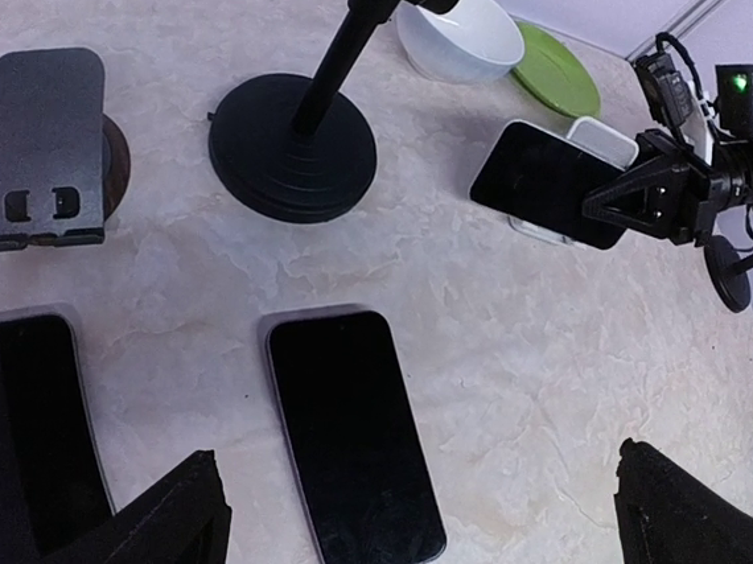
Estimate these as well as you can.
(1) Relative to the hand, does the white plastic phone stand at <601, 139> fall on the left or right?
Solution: right
